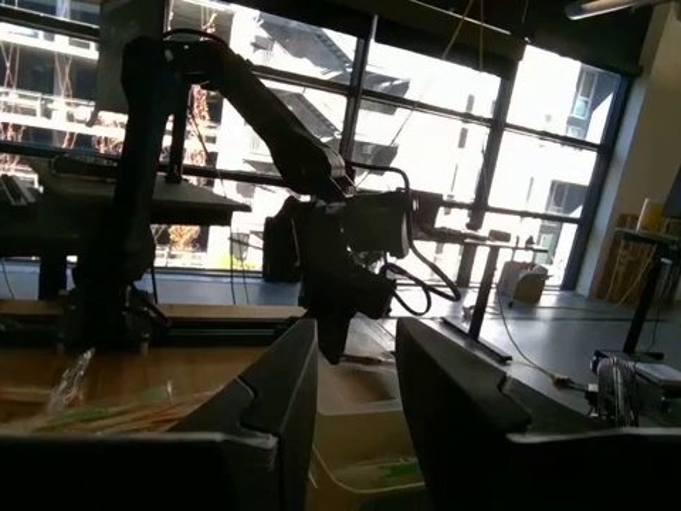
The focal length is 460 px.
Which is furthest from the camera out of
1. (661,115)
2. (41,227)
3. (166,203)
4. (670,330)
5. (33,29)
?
(661,115)

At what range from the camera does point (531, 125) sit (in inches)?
181.64

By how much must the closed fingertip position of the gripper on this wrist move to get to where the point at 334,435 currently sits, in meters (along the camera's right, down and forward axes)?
(-0.013, 0.167, 0.365)

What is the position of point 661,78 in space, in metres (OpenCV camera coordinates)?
(3.097, -1.707, 4.546)

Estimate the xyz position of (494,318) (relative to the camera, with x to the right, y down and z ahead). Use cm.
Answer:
(130.9, 53.9, 398.7)

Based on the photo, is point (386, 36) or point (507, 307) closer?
point (386, 36)

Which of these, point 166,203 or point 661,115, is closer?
point 166,203

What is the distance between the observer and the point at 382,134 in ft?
13.372

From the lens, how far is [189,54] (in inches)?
21.17

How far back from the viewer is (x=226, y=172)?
140.51 inches

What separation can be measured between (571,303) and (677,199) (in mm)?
2273

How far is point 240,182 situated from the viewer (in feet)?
11.893

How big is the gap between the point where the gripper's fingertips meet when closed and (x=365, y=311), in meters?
0.436

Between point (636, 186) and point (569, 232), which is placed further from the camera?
point (569, 232)

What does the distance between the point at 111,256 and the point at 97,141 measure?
10.493ft

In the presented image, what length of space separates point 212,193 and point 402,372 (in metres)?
1.331

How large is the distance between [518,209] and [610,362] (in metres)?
3.258

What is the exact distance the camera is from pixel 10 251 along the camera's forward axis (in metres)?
0.898

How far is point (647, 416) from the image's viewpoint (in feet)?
8.910

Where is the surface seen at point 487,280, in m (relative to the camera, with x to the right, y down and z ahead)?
(1.033, 0.175, 3.299)

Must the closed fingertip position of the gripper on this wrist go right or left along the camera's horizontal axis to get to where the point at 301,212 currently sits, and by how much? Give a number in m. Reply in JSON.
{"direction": "left", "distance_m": 0.051}

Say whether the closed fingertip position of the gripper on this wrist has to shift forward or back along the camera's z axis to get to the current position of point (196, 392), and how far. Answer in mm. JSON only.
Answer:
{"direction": "forward", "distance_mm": 460}

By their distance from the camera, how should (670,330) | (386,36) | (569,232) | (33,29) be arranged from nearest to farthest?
(33,29) → (386,36) → (670,330) → (569,232)

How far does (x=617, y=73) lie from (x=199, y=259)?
14.689 ft

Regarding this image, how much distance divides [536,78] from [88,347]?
4836mm

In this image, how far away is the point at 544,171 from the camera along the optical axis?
4.834 meters

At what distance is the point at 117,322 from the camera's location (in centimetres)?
64.2
